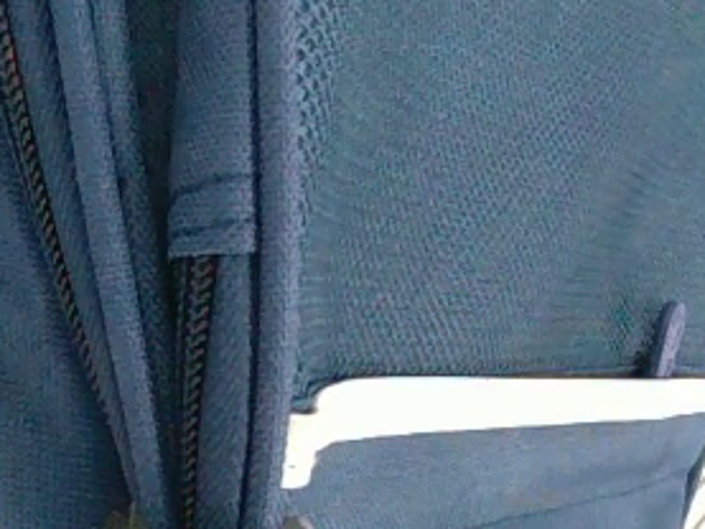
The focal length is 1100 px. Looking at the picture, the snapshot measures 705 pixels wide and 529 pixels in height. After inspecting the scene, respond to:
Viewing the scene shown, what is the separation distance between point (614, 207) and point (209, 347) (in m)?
0.132

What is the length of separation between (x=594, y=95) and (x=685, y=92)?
1.71 inches

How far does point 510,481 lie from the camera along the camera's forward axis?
203 millimetres

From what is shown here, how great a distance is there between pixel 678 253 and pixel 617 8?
6.6cm

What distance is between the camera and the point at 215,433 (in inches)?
4.71

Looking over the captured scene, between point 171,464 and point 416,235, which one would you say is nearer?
point 171,464

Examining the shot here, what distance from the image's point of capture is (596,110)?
220mm

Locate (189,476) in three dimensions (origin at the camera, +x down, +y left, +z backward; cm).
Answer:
(2.4, 1.9, -12.3)

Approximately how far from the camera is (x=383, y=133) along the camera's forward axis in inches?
6.48

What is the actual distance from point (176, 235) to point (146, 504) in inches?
1.21

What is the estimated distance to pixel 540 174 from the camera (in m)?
0.205

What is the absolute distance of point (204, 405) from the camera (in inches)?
4.73

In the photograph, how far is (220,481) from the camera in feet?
0.393

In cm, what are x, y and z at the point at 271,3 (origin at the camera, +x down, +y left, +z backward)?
(-2.7, 0.9, -11.8)

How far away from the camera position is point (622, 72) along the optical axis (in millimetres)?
225

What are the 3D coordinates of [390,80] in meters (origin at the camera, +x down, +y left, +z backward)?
(-0.026, -0.005, -0.164)

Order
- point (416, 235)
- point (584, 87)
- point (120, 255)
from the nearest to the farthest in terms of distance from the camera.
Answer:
point (120, 255)
point (416, 235)
point (584, 87)

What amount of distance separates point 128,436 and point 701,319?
0.191m

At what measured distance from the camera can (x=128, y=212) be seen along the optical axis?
0.119 meters

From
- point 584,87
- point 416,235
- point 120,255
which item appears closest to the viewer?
point 120,255

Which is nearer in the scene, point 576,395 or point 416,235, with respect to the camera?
point 416,235

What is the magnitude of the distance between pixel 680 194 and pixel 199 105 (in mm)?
164
